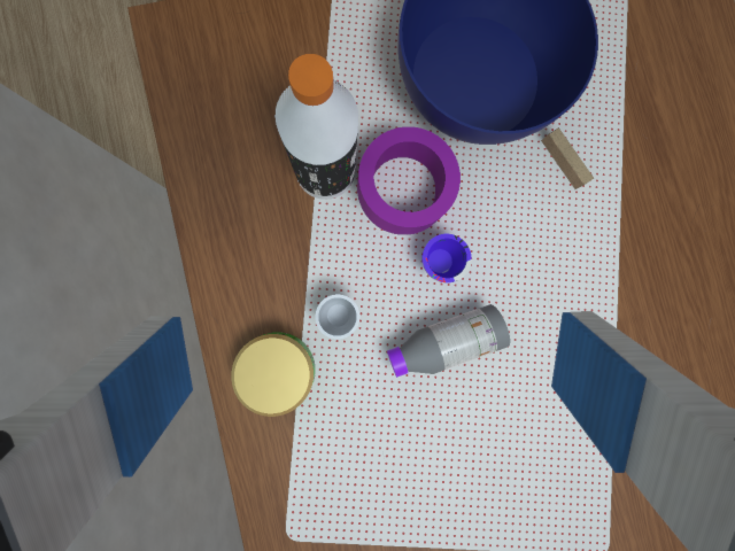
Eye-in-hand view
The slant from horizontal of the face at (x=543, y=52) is 59 degrees.
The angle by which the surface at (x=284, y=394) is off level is 0 degrees.
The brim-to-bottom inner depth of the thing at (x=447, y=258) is 0.032 metres.
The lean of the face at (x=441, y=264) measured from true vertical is 89 degrees.
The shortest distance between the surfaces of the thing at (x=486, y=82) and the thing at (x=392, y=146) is 0.008 metres.
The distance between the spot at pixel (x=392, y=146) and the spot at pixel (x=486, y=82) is 0.157 metres.
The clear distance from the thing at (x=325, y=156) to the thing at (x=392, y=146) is 0.005 metres.
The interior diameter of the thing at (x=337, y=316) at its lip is 0.039 metres.
